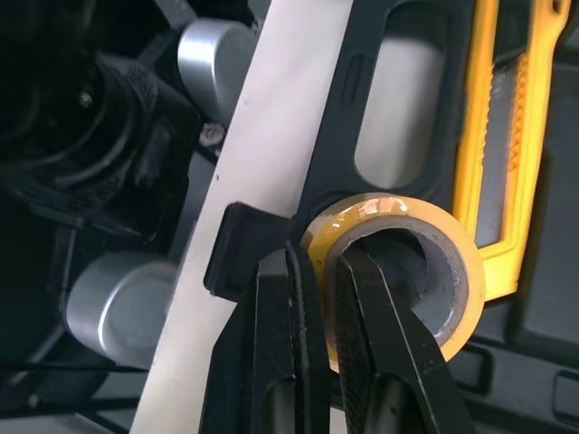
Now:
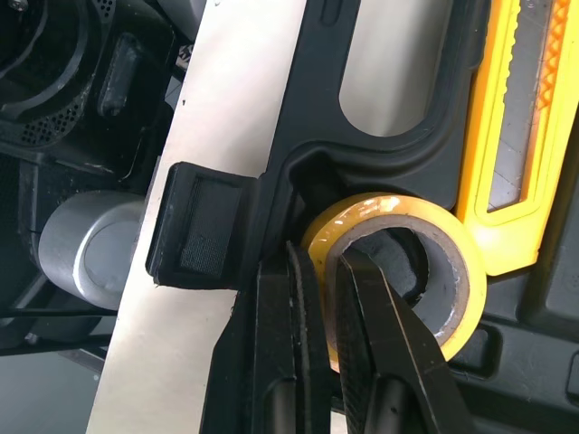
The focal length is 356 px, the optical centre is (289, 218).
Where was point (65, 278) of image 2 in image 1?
[89, 333]
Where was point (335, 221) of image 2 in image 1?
moved
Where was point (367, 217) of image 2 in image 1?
moved
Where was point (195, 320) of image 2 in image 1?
hidden
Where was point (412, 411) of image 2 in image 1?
on the gripper
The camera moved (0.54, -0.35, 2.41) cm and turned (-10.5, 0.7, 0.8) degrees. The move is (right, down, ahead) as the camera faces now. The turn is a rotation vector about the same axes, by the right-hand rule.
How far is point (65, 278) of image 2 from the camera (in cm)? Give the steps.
Match in image 1: (89, 333)
Lens distortion: small
With the camera's turn undone = (89, 333) rotated by (10.5, -0.7, -0.8) degrees = (93, 267)
Parallax in x = 93 - 65 = 28 px
Pixels from centre = 93 - 289 = -196 px
Depth = (focal length * move right - pixels from centre * move ahead) / parallax = (356 * 0.54 - (-196) * 2.41) / 28 = (192.24 - (-472.36)) / 28 = 664.6 / 28 = 23.7 cm
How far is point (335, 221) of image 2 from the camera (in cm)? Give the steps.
Match in image 1: it moved, so can't triangulate
Depth by eye ~ 9.1 cm
